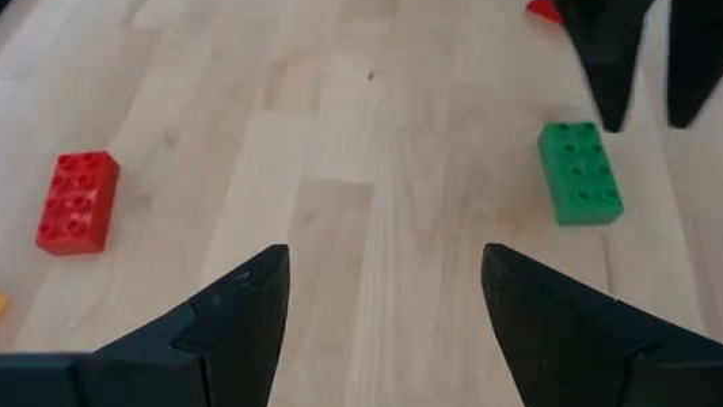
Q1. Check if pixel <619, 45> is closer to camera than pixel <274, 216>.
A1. yep

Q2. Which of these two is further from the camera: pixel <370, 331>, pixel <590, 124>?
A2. pixel <590, 124>

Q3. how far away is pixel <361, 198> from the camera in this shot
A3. 284 mm

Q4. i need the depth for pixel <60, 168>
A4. 273 mm

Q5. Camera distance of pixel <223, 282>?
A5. 83 mm

